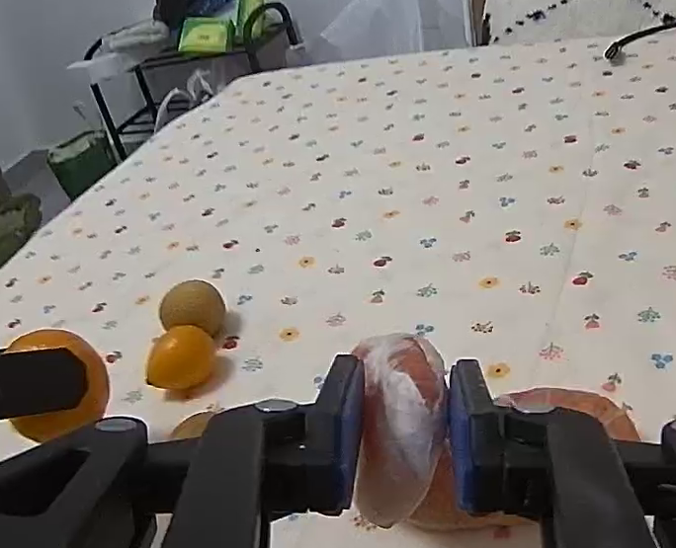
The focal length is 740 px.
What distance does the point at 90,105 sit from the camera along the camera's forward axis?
7.104 feet

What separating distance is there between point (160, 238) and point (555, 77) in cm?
25.6

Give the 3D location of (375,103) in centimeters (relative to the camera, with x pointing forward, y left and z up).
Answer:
(47.4, -2.4, 11.1)

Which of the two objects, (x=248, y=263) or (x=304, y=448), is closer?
(x=304, y=448)

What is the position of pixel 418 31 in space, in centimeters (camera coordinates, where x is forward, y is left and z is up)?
(155.0, -17.2, 53.1)

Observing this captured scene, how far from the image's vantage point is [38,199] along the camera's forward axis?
256.5 centimetres

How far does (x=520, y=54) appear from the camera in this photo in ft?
1.567

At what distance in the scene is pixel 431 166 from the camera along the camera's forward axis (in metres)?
0.380

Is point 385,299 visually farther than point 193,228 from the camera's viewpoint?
No

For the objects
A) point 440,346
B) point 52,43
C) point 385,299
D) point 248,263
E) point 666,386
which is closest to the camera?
point 666,386

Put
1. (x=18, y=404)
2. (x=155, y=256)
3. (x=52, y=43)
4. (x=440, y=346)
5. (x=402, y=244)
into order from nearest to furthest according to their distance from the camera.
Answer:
(x=18, y=404) → (x=440, y=346) → (x=402, y=244) → (x=155, y=256) → (x=52, y=43)

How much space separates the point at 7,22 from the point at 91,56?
2.199 feet

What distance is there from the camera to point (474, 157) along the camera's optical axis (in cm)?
37.5

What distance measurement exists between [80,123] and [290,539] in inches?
103.34

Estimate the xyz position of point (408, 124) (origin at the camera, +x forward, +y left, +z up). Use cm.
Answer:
(43.1, -4.1, 8.8)

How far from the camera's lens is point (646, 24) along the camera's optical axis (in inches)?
27.22

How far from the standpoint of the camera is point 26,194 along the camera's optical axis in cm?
264.9

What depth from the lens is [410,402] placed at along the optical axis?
0.127m

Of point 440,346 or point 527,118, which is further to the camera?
point 527,118

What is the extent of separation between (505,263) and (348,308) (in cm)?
6.6

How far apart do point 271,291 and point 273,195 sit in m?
0.093

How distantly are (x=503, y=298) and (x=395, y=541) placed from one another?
0.111 meters

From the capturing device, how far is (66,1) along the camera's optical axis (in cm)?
226.0
